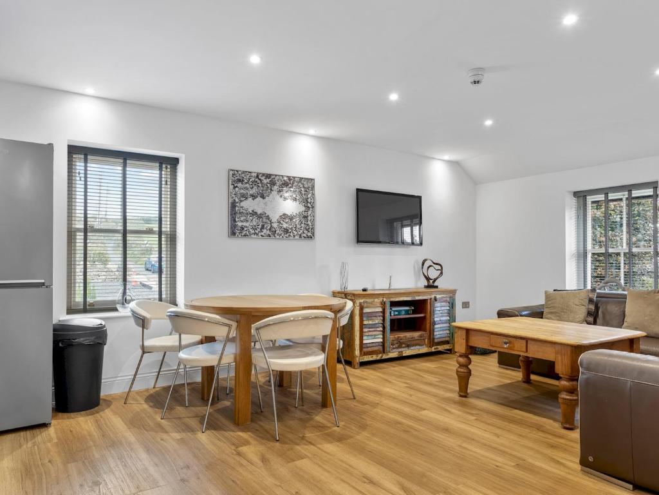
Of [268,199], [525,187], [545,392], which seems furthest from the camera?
[525,187]

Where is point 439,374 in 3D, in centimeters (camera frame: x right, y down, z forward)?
(114, 130, 481)

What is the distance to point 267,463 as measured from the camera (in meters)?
2.64

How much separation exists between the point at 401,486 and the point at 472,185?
5.42m

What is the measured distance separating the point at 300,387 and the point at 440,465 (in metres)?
1.74

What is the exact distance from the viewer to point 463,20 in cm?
280

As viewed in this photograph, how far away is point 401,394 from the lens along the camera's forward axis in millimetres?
4062

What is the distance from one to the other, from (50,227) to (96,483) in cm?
176

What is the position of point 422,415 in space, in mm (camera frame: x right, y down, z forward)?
(695, 1254, 3496)

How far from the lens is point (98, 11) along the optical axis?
8.86 ft

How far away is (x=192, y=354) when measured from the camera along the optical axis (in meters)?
3.35

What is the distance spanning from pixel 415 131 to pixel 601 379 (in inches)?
139

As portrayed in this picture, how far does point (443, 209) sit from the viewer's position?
6.65 meters

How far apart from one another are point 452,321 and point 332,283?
172 centimetres

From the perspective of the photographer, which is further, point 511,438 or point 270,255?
point 270,255

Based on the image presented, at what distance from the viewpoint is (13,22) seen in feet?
9.22

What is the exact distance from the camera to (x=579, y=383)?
8.21ft

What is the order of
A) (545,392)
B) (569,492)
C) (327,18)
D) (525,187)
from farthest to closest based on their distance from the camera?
(525,187), (545,392), (327,18), (569,492)

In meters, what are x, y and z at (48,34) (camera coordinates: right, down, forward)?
(-1.79, -1.35, 2.97)

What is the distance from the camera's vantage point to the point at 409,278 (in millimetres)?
6223

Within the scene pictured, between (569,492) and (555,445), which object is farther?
(555,445)

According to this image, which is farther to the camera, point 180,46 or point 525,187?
point 525,187

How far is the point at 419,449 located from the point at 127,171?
11.7 ft
